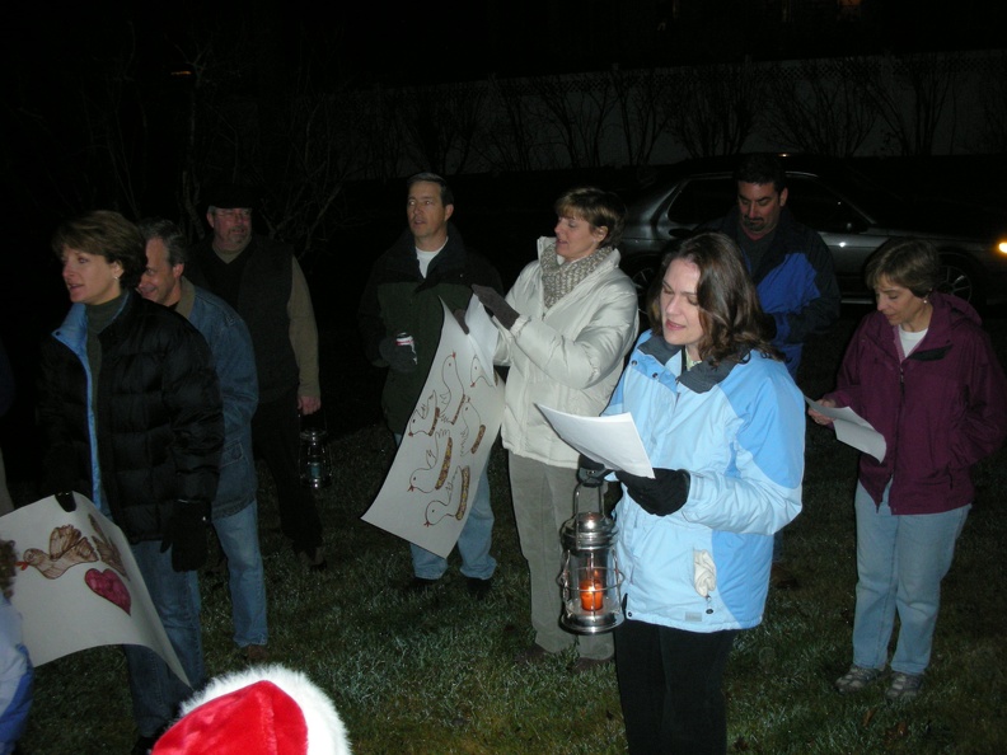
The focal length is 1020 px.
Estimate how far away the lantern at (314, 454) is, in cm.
458.0
